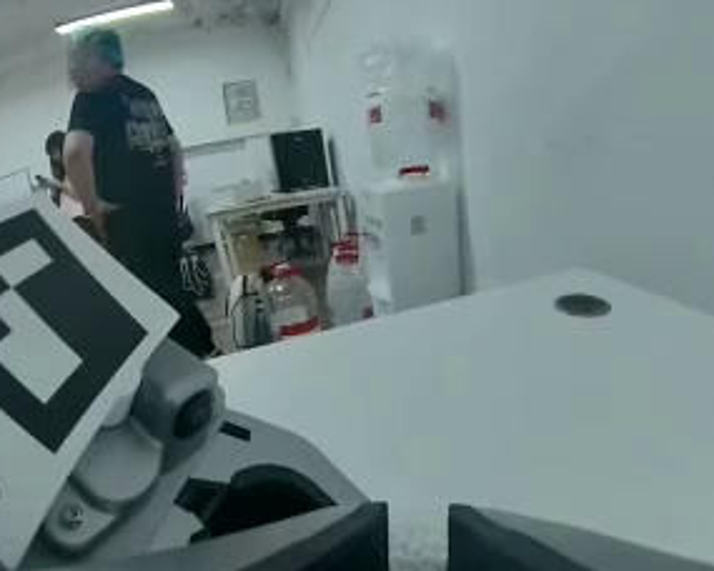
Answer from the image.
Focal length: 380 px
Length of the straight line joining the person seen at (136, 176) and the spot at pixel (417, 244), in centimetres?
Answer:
100.8 centimetres
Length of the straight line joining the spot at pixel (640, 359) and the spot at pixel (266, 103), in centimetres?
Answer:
535.9 centimetres
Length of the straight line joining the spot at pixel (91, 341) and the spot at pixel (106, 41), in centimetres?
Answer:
161.6 centimetres
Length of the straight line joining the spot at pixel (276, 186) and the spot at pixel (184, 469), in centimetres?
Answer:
322.7 centimetres
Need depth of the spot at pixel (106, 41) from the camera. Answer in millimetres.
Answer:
1155 millimetres
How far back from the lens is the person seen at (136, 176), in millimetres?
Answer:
1257 millimetres
